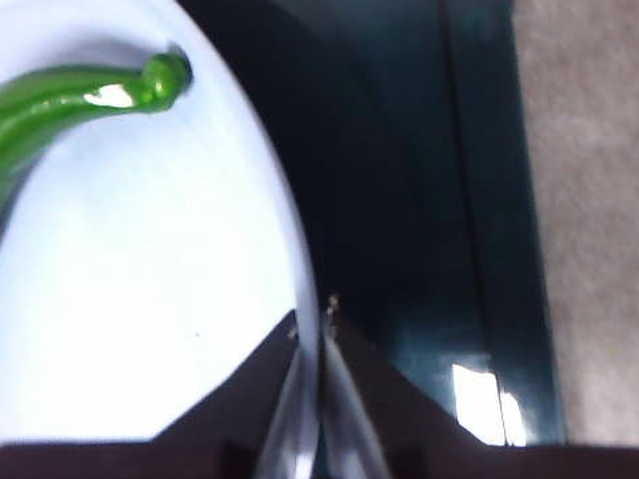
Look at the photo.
Which one's further back, the spot at column 106, row 8 or the spot at column 111, row 199? the spot at column 111, row 199
With the spot at column 396, row 383 as zero, what's the depth of the spot at column 151, row 271? Answer in cm. 7.0 centimetres
What is the depth value of the spot at column 44, row 392? Answer in cm. 19.7 centimetres
The spot at column 539, row 427 closer than the spot at column 198, row 246? Return a boolean. true
Taking depth into account, what's the distance between the spot at column 106, row 8 and the spot at column 198, row 246? Answer in cm. 6.3 centimetres
How far are the spot at column 111, row 199 and the spot at column 539, row 427 from each other? Answer in cm. 12.3 centimetres
I want to know how far the spot at column 44, row 392 is from the spot at column 151, row 271. Answer in cm. 6.5 centimetres
